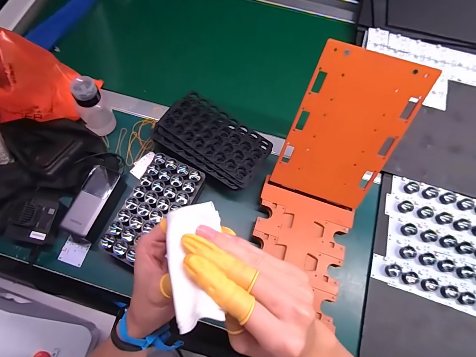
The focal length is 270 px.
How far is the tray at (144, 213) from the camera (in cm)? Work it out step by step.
Edges: (182, 162), (122, 261)
True size ≈ 19.8 cm
Size in the image = √((182 − 122)² + (261 − 162)²) = 116 px
Distance from the camera = focal length × true size / size in the image = 270 × 19.8 / 116 = 46.1 cm
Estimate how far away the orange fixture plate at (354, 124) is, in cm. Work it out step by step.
Edges: (387, 55), (326, 201)
True size ≈ 25.8 cm
Size in the image = √((387 − 326)² + (201 − 55)²) = 158 px
Distance from the camera = focal length × true size / size in the image = 270 × 25.8 / 158 = 44.1 cm
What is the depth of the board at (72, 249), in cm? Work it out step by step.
Edges: (71, 236), (60, 261)
True size ≈ 5.0 cm
Size in the image = √((71 − 60)² + (261 − 236)²) = 27 px
Distance from the camera = focal length × true size / size in the image = 270 × 5.0 / 27 = 50.0 cm
